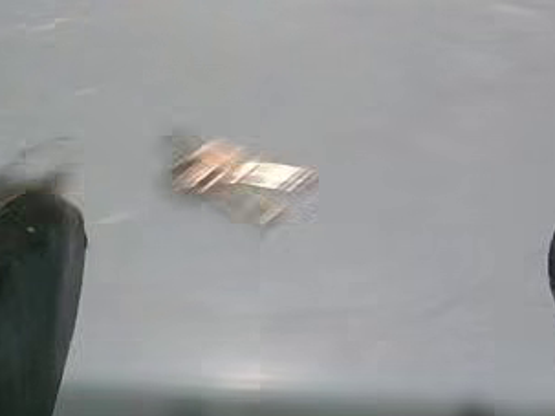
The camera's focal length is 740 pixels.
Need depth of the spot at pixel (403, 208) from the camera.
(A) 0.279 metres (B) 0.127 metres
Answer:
(A)
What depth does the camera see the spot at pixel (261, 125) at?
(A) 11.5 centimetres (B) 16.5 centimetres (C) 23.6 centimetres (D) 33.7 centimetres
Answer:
(D)
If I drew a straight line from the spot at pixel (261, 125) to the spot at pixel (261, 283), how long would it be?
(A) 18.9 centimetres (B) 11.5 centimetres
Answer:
(B)
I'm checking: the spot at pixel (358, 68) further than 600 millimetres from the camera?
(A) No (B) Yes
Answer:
(A)
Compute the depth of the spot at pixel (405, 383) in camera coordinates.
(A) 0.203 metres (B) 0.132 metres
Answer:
(A)
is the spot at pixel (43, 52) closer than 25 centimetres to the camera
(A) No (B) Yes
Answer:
(A)
